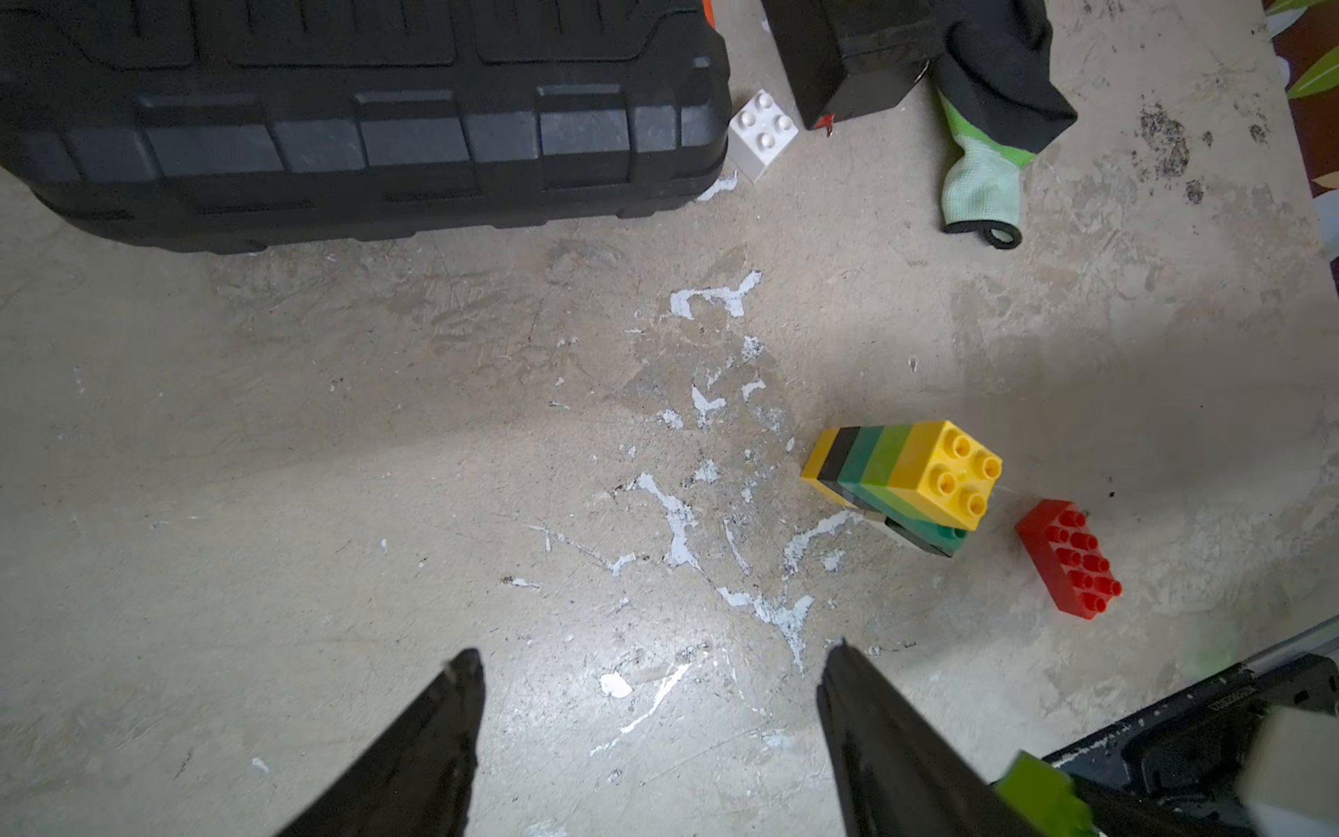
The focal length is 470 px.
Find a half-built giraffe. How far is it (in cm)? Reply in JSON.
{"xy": [906, 478], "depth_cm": 19.7}
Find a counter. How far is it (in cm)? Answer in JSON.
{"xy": [435, 471], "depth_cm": 24.0}
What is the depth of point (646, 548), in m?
0.259
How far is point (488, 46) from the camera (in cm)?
18.3
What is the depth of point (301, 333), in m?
0.232
